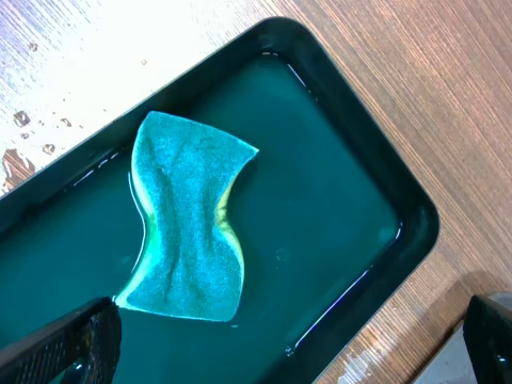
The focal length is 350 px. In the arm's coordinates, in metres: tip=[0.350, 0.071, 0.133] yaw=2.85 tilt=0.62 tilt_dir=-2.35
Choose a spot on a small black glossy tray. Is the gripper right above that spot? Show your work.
Small black glossy tray: at (333, 213)
Going straight down, the gripper lands at: (229, 265)
Offset right in the picture ≈ 0.080 m
Offset up in the picture ≈ 0.031 m
Picture right, in the arm's axes = (cos(yaw), sin(yaw)) = (cos(2.85), sin(2.85)) = (-0.958, 0.287)
Picture up, in the arm's axes = (-sin(yaw), cos(yaw)) = (-0.287, -0.958)
Move = offset right × picture right + offset up × picture up = 0.080 × (-0.958, 0.287) + 0.031 × (-0.287, -0.958) = (-0.086, -0.007) m
Target = tip + move = (0.350, 0.071) + (-0.086, -0.007) = (0.264, 0.064) m
Length of the move = √((-0.086)² + (-0.007)²) = 0.086 m
Lined up (within 0.02 m)? 0.086 ≥ 0.02, so no
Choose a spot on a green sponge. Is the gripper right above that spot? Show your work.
Green sponge: at (189, 158)
Going straight down, the gripper lands at: (229, 265)
Offset right in the picture ≈ -0.024 m
Offset up in the picture ≈ 0.061 m
Picture right, in the arm's axes = (cos(yaw), sin(yaw)) = (cos(2.85), sin(2.85)) = (-0.958, 0.287)
Picture up, in the arm's axes = (-sin(yaw), cos(yaw)) = (-0.287, -0.958)
Move = offset right × picture right + offset up × picture up = -0.024 × (-0.958, 0.287) + 0.061 × (-0.287, -0.958) = (0.005, -0.065) m
Target = tip + move = (0.350, 0.071) + (0.005, -0.065) = (0.355, 0.006) m
Length of the move = √(0.005² + (-0.065)²) = 0.065 m
Lined up (within 0.02 m)? 0.065 ≥ 0.02, so no
